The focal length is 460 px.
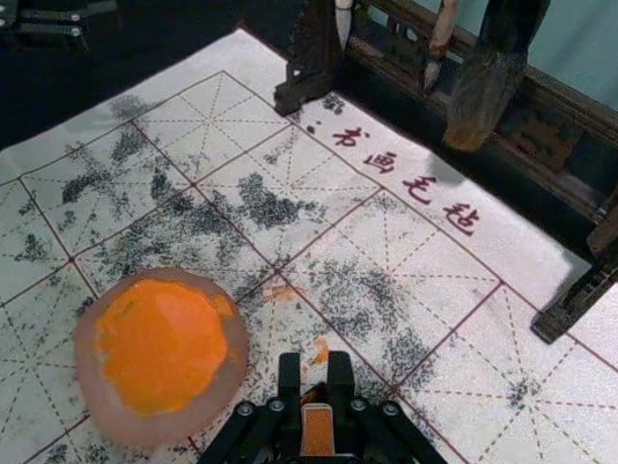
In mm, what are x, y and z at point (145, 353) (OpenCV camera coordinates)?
(-90, 67, 249)

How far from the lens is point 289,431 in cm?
13.2

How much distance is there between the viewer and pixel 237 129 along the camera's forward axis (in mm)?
368

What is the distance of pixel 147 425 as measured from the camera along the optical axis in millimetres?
229

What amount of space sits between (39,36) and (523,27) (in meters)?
0.270

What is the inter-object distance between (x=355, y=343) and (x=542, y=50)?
0.269m

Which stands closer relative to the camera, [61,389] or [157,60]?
[61,389]

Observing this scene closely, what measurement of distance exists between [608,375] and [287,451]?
0.205 metres

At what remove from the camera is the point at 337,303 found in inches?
10.97

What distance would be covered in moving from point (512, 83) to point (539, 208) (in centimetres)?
11.8

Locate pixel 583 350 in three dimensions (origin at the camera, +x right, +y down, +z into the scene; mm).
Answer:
(153, 66, 259)

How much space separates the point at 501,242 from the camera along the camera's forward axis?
299 millimetres

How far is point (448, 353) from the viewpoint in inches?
10.20

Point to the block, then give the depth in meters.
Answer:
(317, 432), 0.135 meters

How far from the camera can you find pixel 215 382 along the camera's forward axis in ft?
0.785

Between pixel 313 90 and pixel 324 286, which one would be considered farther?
pixel 313 90

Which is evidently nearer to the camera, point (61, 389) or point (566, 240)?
point (61, 389)

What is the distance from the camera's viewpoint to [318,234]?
1.004ft
